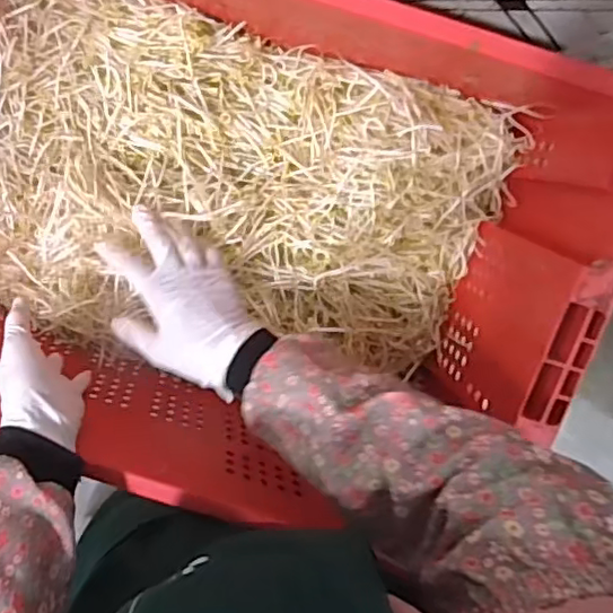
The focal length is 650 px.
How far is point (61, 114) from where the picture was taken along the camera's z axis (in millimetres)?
587

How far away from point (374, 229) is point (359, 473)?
0.253 meters

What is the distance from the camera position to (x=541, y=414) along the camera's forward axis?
0.531 metres

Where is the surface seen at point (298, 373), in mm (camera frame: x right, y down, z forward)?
(-12, 44, 473)

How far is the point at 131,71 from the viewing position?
0.562 metres

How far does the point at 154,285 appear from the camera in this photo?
53.1 cm

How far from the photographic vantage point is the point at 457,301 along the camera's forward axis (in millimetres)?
668

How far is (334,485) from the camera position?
1.526 ft

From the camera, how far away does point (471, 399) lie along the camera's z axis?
1.972ft

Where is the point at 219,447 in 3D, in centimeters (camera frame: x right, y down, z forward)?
(-8.5, 12.3, 59.5)

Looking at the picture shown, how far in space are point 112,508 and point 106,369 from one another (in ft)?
0.613

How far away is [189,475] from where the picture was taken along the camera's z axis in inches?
20.85

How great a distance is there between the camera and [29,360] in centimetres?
46.8

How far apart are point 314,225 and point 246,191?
0.236ft

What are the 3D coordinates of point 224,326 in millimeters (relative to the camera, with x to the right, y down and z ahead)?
(-72, 14, 524)
